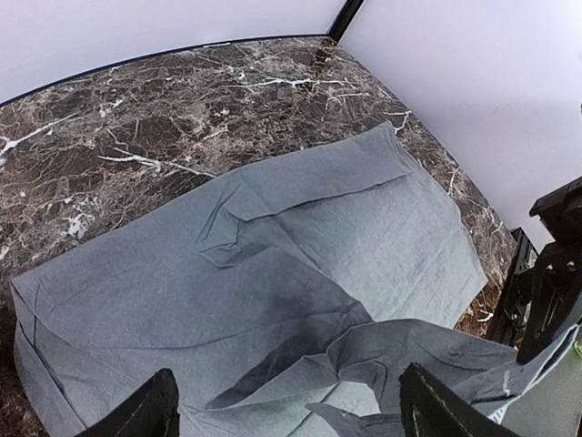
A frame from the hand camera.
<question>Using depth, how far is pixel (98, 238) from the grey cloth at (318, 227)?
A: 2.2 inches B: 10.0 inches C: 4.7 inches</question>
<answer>B</answer>
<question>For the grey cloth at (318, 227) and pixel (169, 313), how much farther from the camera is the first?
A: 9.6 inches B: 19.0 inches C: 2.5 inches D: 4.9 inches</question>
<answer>D</answer>
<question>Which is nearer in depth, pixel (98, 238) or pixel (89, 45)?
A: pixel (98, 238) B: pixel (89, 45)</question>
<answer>A</answer>
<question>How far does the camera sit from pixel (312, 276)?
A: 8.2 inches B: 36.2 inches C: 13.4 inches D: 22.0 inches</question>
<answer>C</answer>
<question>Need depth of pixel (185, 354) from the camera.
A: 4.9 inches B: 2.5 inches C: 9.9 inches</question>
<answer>C</answer>
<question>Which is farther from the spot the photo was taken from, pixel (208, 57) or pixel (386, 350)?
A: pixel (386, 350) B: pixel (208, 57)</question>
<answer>B</answer>
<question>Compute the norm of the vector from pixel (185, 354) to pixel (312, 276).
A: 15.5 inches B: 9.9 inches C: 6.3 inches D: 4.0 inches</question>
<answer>C</answer>
